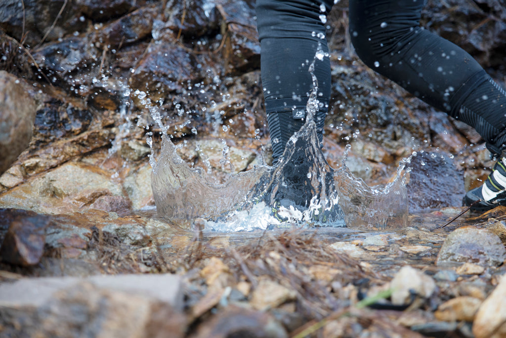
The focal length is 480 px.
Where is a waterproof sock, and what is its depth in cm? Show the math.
Position in the image: (290, 127)
Opposite edges: (271, 137), (326, 110)
Apparent span = √((326 - 271)² + (137 - 110)²) = 61 px
True span ≈ 10.5 cm
Depth = focal length · true span / apparent span = 480 · 10.5 / 61 = 82.6 cm
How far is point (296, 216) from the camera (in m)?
0.800
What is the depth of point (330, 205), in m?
0.837
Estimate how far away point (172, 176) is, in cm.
94.7
